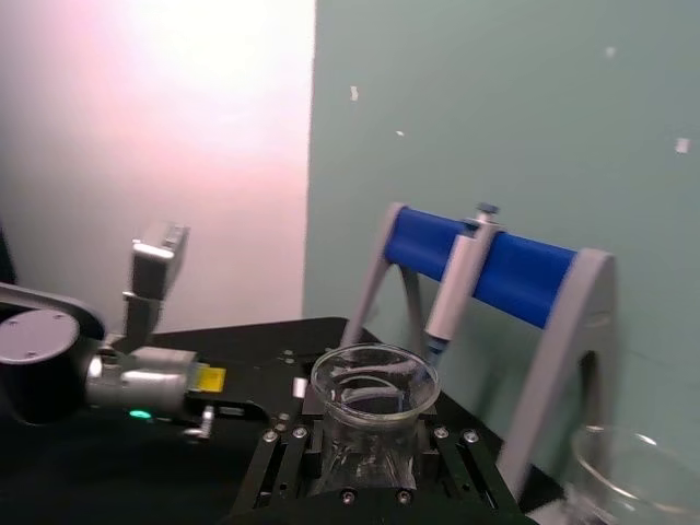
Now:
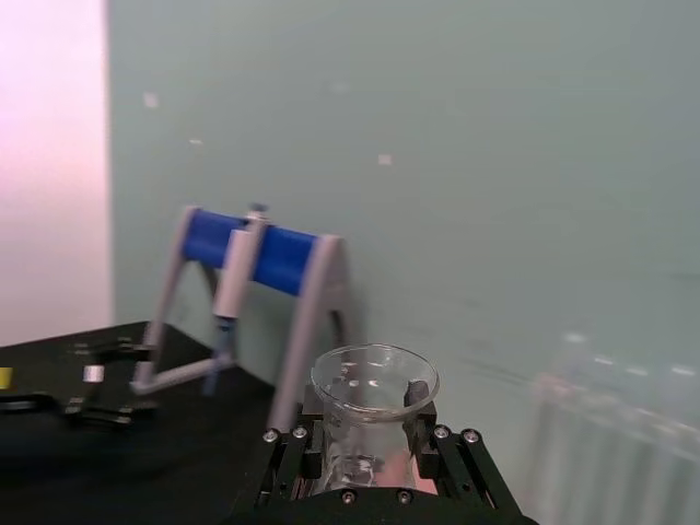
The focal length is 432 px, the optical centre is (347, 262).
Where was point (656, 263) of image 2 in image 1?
out of view
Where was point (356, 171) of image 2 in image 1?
[624, 163]
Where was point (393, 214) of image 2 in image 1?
[687, 224]
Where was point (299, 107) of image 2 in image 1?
[539, 85]
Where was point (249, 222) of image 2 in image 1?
[477, 227]
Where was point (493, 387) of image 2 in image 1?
out of view
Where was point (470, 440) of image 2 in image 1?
on the gripper
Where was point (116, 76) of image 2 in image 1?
[323, 73]
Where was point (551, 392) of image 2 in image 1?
out of view
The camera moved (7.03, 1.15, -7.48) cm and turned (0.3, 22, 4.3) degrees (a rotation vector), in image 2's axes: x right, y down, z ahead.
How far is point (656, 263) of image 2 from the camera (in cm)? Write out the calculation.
In image 1: out of view, so can't triangulate
Depth ≈ 33.5 cm
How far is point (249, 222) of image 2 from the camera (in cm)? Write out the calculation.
In image 1: (477, 227)
Lens distortion: small
Corrected for the turn = (477, 227) rotated by (-0.3, -22, -4.3) degrees = (305, 227)
Parallax in x = 305 − 249 = 56 px
Pixels from centre = 305 − 347 = -42 px
Depth = (focal length × move right − pixels from centre × move ahead) / parallax = (432 × 7.03 − (-42) × (-7.48)) / 56 = (3036.96 − 314.16) / 56 = 2722.8 / 56 = 48.6 cm
